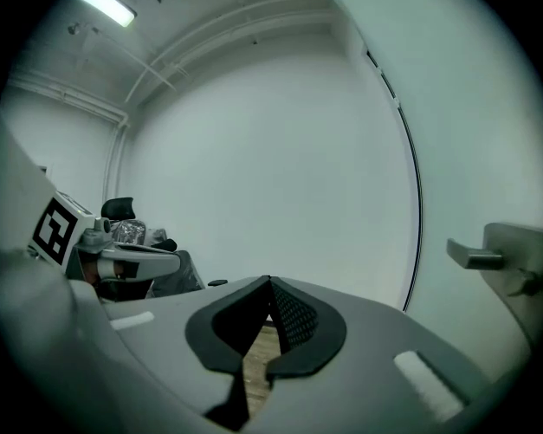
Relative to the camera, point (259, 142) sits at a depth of 89.2 cm.
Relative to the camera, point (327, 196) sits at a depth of 79.9 cm.
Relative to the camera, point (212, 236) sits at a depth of 98.8 cm.
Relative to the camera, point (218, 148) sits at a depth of 96.3 cm.
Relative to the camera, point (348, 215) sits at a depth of 76.5 cm.
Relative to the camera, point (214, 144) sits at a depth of 97.2 cm.
